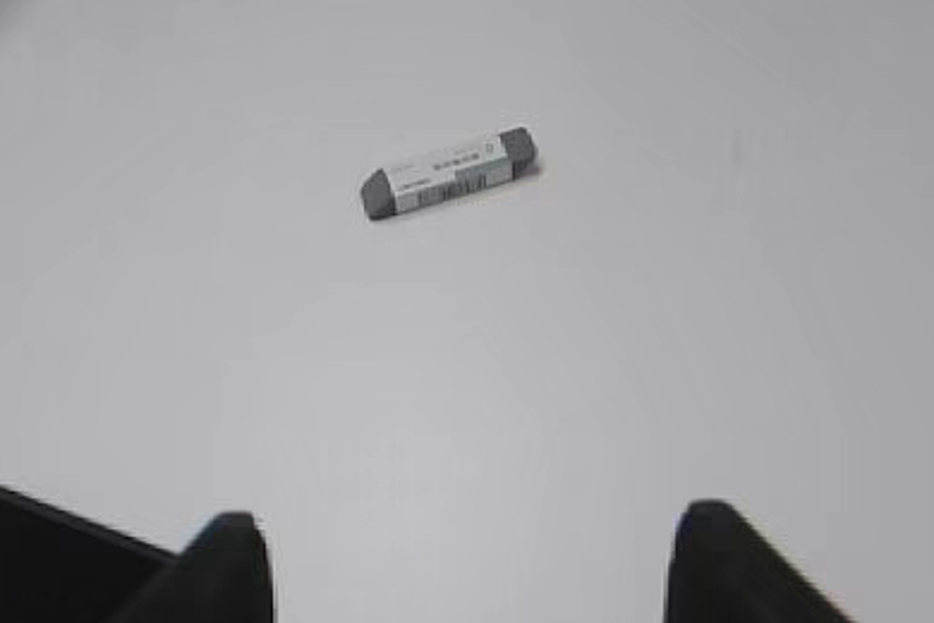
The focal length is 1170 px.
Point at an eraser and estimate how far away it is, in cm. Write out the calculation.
Pixel: (494, 159)
Edge pixels: (364, 199), (534, 148)
Span in the image = √((534 − 364)² + (199 − 148)²) = 177 px
Actual span ≈ 6.3 cm
Depth = focal length × actual span ÷ span in the image = 1170 × 6.3 ÷ 177 = 41.6 cm
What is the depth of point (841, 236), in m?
0.404
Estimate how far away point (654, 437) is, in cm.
36.9
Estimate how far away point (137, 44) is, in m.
0.475
